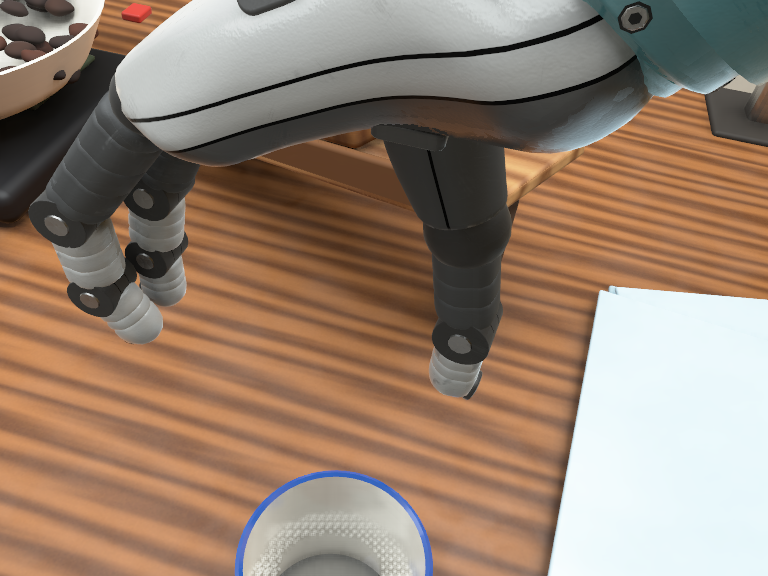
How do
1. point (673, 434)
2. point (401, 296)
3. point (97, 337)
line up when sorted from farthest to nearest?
point (401, 296), point (97, 337), point (673, 434)

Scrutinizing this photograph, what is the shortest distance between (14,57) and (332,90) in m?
0.615

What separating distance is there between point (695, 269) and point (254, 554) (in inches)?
18.67

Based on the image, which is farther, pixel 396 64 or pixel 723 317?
pixel 723 317

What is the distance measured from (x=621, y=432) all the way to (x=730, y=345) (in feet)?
0.460

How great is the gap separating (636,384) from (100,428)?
38.0 centimetres

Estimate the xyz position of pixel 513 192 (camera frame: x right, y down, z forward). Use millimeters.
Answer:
(81, -60, 419)

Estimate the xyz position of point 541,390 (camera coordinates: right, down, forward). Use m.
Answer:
(0.118, 0.077, 0.504)

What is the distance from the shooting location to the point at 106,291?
0.643ft

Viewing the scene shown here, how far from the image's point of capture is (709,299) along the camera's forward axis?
0.575 metres

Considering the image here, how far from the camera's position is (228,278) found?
1.820 feet

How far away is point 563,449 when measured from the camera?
1.542 ft

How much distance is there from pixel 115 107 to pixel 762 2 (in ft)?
0.407

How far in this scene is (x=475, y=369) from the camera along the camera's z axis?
19.8 cm

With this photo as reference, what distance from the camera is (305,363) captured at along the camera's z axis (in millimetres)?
501

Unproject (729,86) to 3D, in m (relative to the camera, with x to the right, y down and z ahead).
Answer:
(1.102, -0.643, 2.146)

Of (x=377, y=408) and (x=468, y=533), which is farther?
(x=377, y=408)

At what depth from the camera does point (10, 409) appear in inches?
17.81

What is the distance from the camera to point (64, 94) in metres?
0.659

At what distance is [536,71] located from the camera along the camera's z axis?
90 millimetres

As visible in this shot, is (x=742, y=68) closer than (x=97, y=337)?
Yes

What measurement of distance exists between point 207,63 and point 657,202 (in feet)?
2.106

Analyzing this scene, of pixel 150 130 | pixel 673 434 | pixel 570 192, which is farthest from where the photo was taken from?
pixel 570 192
